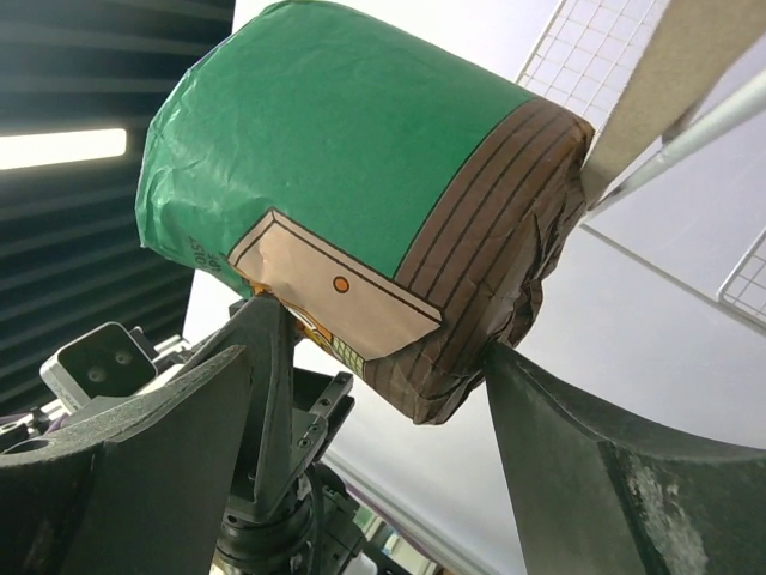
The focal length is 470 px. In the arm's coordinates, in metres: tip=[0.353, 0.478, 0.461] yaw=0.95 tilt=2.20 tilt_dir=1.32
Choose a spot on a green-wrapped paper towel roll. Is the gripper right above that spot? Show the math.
Green-wrapped paper towel roll: pixel (339, 167)
Spot straight below the gripper: (366, 352)
Offset right in the picture ≈ 0.027 m, after correcting for the viewing angle (in raw pixels, the point is left of the landing spot)
Offset up in the picture ≈ -0.042 m, after correcting for the viewing angle (in raw pixels, the point is above the landing spot)
Picture right, in the arm's axes = (cos(yaw), sin(yaw)) = (cos(0.95), sin(0.95)) = (0.582, 0.813)
Picture up, in the arm's axes = (-sin(yaw), cos(yaw)) = (-0.813, 0.582)
Move = offset right × picture right + offset up × picture up = 0.027 × (0.582, 0.813) + (-0.042) × (-0.813, 0.582) = (0.050, -0.002) m
Goal = tip + move = (0.353, 0.478) + (0.050, -0.002) = (0.403, 0.476) m
Length of the move = √(0.050² + (-0.002)²) = 0.050 m
Lined up (within 0.02 m)? 0.050 ≥ 0.02, so no
